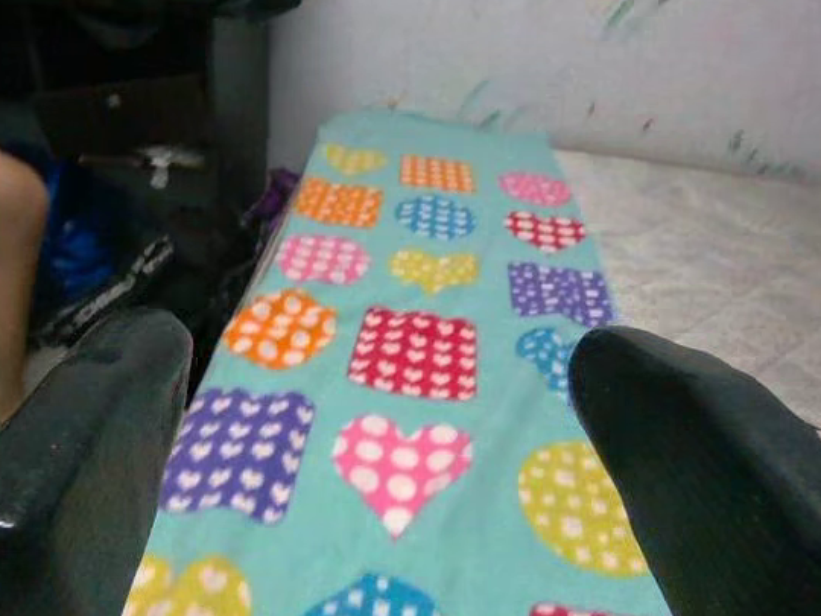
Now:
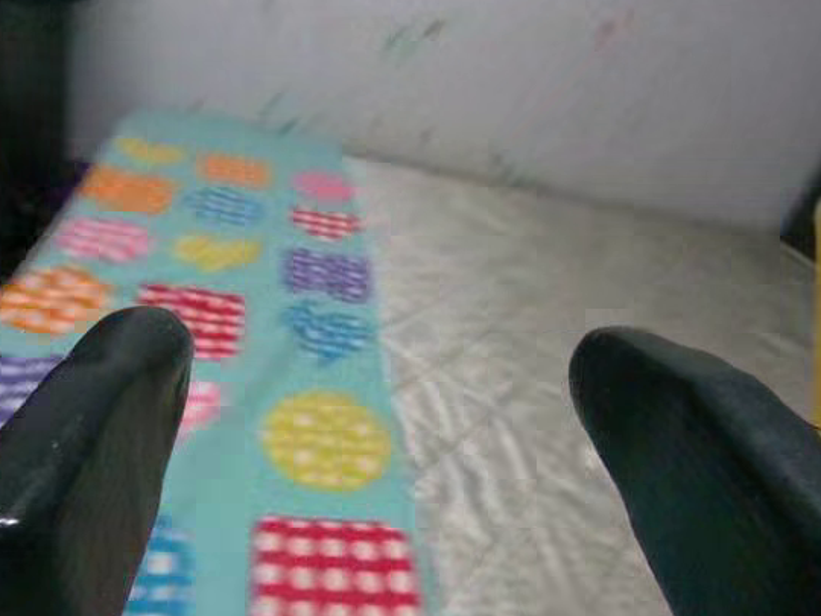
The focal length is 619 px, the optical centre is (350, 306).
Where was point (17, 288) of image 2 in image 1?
[248, 316]
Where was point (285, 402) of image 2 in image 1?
[538, 454]
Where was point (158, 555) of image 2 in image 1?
out of view
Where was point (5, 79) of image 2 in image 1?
[221, 96]
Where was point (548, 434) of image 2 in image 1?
out of view
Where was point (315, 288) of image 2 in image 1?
[550, 310]
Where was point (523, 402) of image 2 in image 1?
out of view
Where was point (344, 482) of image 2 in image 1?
[626, 565]
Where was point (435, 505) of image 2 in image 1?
hidden
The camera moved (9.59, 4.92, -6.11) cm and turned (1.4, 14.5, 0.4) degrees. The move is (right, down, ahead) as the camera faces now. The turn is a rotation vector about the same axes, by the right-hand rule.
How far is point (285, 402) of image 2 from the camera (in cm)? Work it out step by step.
Same point in image 1: (538, 454)
Lens distortion: small
With the camera's turn undone = (538, 454) rotated by (-1.4, -14.5, -0.4) degrees = (378, 463)
Disparity in x = 378 - 285 = 93 px
Pixels from centre = 378 - 350 = 28 px
Depth = (focal length · move right - pixels from centre · move ahead) / disparity = (619 · 9.59 - 28 · (-6.11)) / 93 = (5936.21 - (-171.08)) / 93 = 6107.29 / 93 = 65.7 cm
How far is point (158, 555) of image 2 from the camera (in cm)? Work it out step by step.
Same point in image 1: out of view, so can't triangulate
Depth by eye ≈ 46.8 cm
